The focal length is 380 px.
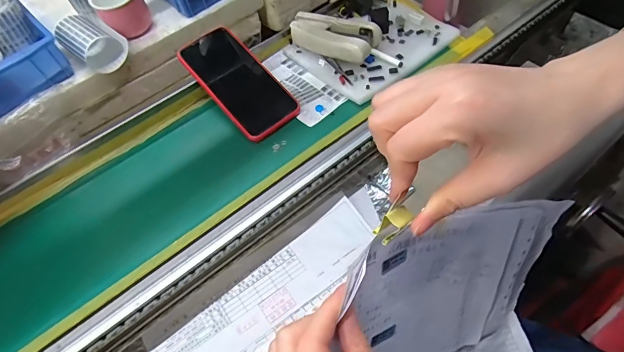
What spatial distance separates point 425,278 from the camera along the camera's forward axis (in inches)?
11.36

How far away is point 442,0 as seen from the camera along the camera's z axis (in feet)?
2.091

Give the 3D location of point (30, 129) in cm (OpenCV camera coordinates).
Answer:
(-35.1, -5.7, 48.2)

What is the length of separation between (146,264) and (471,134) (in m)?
0.321

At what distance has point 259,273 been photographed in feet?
1.558

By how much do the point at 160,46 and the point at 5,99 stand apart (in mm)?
195

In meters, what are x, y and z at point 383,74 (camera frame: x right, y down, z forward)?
(0.090, -0.128, 0.480)

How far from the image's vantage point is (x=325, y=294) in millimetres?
453

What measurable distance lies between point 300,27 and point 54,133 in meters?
0.355

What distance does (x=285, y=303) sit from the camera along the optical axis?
0.453 m

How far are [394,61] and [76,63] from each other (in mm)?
413

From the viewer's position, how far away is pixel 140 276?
367mm

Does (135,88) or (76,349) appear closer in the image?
(76,349)

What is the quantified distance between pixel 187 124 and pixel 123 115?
138 mm

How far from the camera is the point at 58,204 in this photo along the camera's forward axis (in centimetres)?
44.3

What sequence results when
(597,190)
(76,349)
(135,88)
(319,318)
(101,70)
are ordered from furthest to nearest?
(135,88), (101,70), (597,190), (76,349), (319,318)

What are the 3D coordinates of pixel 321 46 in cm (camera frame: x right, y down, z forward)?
(1.2, -16.6, 49.0)

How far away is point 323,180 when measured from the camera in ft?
1.439

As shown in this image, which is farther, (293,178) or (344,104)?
(344,104)

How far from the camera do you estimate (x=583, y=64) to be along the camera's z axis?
20.6cm

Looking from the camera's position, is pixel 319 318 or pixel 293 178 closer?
pixel 319 318

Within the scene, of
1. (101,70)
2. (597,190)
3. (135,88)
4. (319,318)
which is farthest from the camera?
(135,88)

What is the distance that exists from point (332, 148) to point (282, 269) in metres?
0.162
